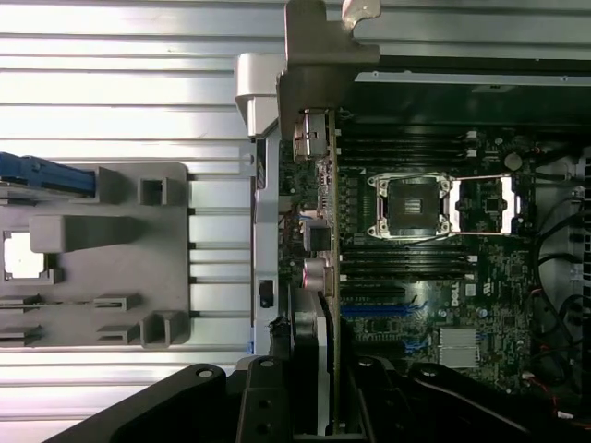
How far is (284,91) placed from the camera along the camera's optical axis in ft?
0.380

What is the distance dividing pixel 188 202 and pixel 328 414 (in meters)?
0.341

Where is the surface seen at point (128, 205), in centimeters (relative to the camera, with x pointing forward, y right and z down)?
(41.1, -18.8, -2.3)

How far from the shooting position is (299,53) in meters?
0.100

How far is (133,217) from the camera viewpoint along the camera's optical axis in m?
0.412

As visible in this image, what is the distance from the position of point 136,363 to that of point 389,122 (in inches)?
15.67

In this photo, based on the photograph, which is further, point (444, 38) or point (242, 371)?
point (444, 38)

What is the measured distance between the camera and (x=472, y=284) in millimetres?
408

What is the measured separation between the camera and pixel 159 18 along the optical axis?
41.6 cm

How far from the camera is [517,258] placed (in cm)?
41.0

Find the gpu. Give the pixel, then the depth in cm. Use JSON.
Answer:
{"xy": [325, 305], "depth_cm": 13.6}

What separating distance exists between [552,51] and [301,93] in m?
0.457

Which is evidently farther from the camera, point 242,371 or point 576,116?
point 576,116

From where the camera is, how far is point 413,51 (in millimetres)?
421

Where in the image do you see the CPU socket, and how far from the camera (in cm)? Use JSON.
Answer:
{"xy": [411, 205], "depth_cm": 40.4}

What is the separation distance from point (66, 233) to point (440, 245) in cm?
36.2

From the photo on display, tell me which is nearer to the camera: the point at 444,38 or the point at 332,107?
the point at 332,107

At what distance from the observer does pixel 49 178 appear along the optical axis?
305 millimetres

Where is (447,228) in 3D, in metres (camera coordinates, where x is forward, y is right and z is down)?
(0.401, 0.169, 0.003)
